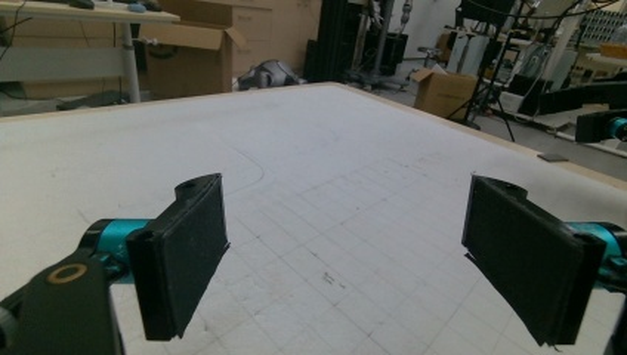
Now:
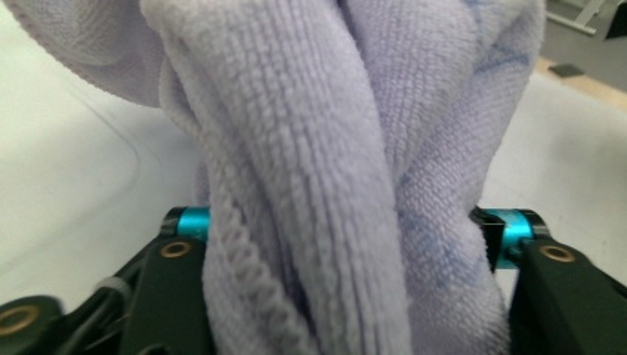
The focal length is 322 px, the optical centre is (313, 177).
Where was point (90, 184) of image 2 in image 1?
[240, 177]
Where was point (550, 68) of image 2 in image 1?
[539, 155]
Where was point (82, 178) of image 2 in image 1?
[235, 175]
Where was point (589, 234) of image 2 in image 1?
hidden
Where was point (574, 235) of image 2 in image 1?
hidden
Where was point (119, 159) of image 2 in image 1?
[252, 169]
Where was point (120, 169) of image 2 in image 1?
[254, 173]
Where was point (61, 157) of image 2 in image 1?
[224, 166]
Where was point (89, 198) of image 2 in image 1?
[240, 182]
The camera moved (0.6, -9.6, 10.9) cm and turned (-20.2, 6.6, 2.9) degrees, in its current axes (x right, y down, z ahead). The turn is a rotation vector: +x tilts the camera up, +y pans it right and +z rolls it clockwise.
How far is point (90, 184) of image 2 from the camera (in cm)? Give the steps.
In image 1: (240, 177)
Lens distortion: small
Without the rotation = (240, 177) rotated by (20.2, -6.6, -2.9) degrees = (190, 62)
Disparity in y = 62 - 184 = -122 px
Pixels from centre = 62 - 177 = -115 px
Depth = (focal length * move down - pixels from centre * move ahead) / disparity = (322 * (-9.6) - (-115) * 10.9) / (-122) = (-3091.2 - (-1253.5)) / (-122) = -1837.7 / (-122) = 15.1 cm
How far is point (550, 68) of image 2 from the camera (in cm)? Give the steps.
In image 1: (539, 155)
Lens distortion: small
Without the rotation = (539, 155) rotated by (20.2, -6.6, -2.9) degrees = (501, 28)
Disparity in x = 501 - 550 = -49 px
Pixels from centre = 501 - 313 = 188 px
Depth = (focal length * move right - pixels from centre * move ahead) / disparity = (322 * 0.6 - 188 * 10.9) / (-49) = (193.2 - 2049.2) / (-49) = -1856 / (-49) = 37.9 cm
